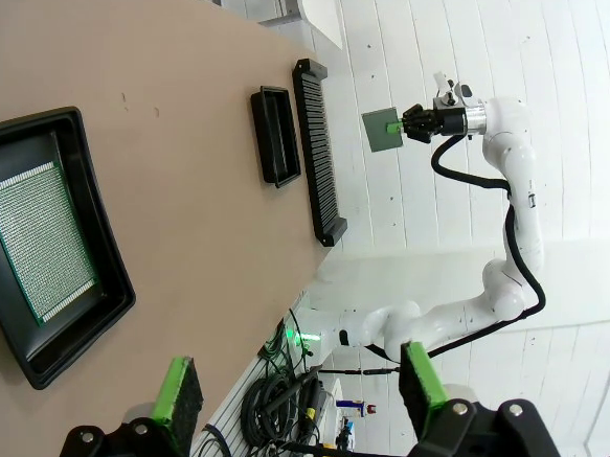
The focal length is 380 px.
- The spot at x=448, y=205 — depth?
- approximately 198.5 centimetres
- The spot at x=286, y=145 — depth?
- approximately 77.6 centimetres
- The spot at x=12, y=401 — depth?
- approximately 20.6 centimetres
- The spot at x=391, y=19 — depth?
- approximately 181.1 centimetres
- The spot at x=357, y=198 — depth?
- approximately 214.3 centimetres
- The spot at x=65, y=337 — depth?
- approximately 26.5 centimetres
